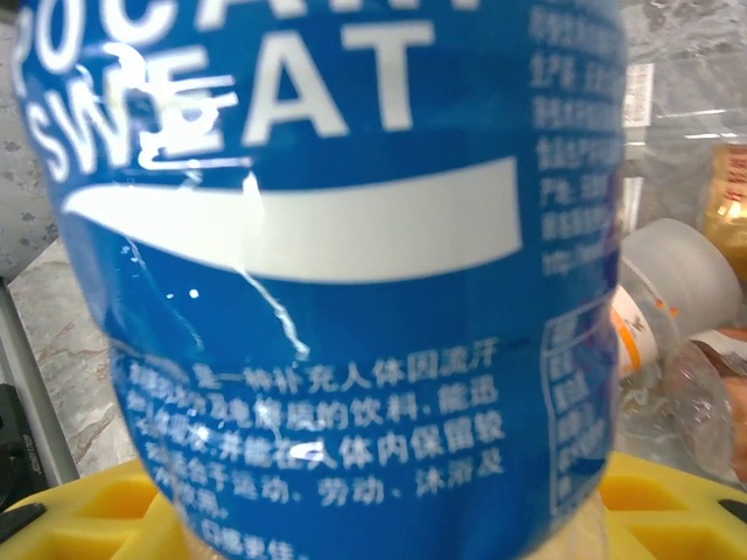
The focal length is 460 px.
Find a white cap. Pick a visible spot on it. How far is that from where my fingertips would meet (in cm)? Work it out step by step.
Where the fingertips would meet: pixel (380, 452), depth ≈ 9.3 cm
White cap: pixel (681, 265), depth ≈ 20.4 cm
Forward = object depth - fingertip depth = 20.4 - 9.3 = 11.1 cm
Right of the fingertips ≈ 13.7 cm
Down from the fingertips ≈ -4.2 cm
Straight-line distance = sqrt(forward^2 + right^2 + down^2) = sqrt(11.1^2 + 13.7^2 + (-4.2)^2) = 18.1 cm
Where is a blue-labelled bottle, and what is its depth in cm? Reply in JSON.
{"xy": [335, 209], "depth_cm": 5.3}
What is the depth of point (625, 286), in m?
0.20
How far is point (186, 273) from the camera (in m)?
0.06
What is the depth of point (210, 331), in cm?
5.6
